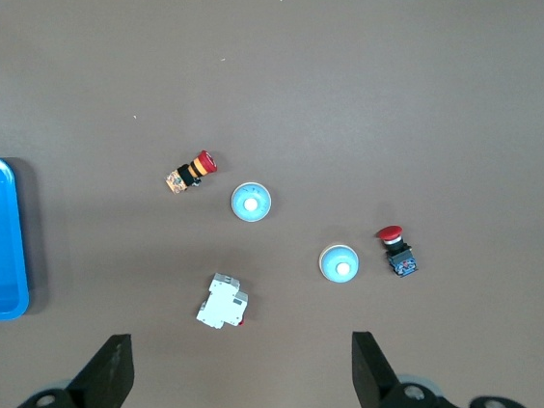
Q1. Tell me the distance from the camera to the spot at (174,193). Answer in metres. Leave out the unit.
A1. 0.605

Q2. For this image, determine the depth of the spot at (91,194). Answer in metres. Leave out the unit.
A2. 0.601

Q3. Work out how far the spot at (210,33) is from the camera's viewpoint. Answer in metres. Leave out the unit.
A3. 0.575

